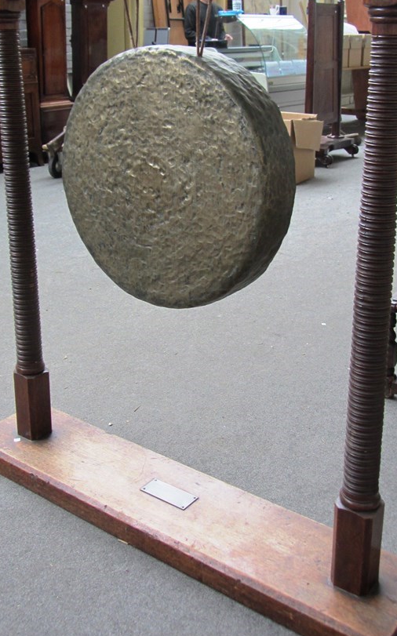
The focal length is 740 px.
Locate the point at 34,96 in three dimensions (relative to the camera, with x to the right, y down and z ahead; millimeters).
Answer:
(-1331, -1799, 5897)

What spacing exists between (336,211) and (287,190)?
341 centimetres

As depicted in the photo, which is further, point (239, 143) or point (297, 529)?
point (297, 529)

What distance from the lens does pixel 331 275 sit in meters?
3.50

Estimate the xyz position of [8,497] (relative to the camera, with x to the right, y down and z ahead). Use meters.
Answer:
(-0.48, 0.46, 1.90)

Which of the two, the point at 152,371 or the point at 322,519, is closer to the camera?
the point at 322,519

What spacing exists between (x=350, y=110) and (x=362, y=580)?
23.4 ft

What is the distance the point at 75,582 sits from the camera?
1.62 metres

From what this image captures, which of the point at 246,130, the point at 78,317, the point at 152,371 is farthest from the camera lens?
the point at 78,317

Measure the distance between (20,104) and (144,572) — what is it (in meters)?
1.15

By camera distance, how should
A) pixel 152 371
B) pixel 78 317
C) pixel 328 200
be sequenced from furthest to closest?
1. pixel 328 200
2. pixel 78 317
3. pixel 152 371

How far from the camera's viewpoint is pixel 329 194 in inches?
204

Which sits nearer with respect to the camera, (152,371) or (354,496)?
(354,496)

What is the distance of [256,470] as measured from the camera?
200 cm

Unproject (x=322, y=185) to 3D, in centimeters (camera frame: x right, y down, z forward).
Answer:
(93, -99, 544)

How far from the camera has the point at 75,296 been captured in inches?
128

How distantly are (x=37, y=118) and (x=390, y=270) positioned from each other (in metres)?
5.17

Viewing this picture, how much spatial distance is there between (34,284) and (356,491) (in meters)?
0.99

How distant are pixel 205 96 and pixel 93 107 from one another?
0.97ft

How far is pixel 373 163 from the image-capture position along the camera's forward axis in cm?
126

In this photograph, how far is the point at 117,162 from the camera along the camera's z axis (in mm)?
1529

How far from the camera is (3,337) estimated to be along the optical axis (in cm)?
283

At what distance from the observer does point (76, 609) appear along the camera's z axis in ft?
5.05
